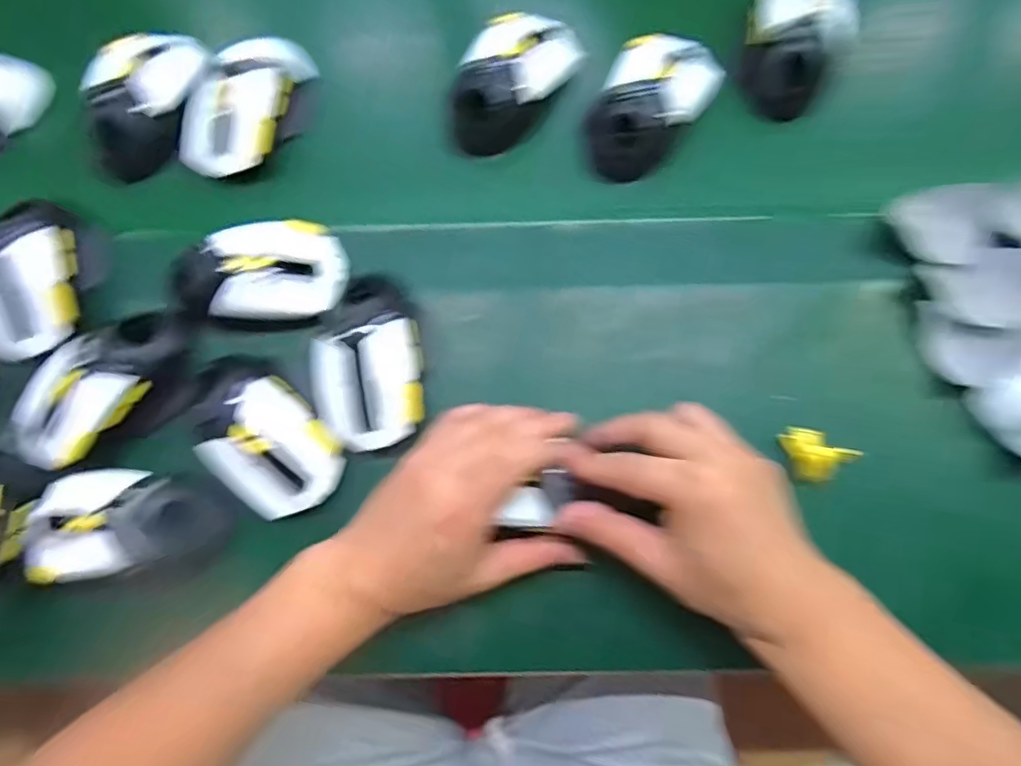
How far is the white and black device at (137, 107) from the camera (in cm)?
42.0
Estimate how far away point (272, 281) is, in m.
0.355
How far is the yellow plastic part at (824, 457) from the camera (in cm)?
36.6
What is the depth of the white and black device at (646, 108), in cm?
42.1
